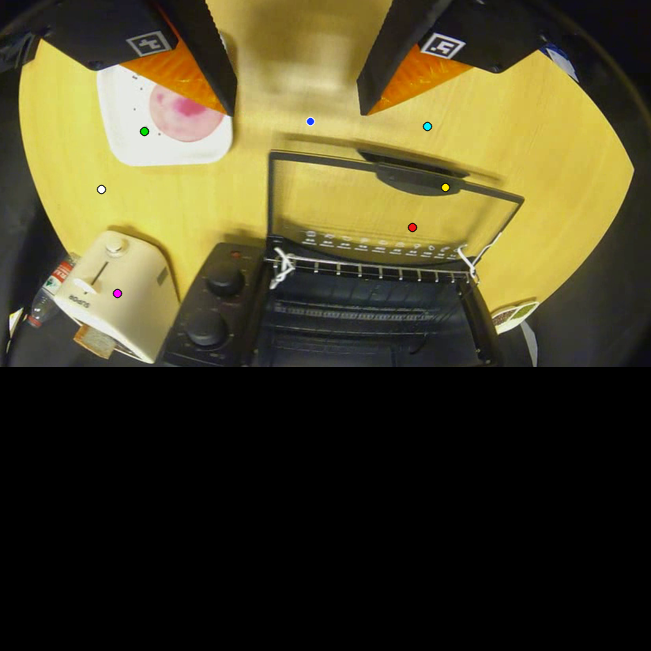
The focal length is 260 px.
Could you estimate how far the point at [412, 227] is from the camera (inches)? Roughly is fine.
11 inches
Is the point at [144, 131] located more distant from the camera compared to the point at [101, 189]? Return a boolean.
false
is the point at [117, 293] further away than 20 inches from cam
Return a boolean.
false
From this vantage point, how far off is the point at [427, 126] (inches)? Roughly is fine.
9 inches
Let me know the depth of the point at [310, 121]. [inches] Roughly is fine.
9 inches
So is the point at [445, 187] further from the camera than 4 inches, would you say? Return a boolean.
true
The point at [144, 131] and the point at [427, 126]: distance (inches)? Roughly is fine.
11 inches
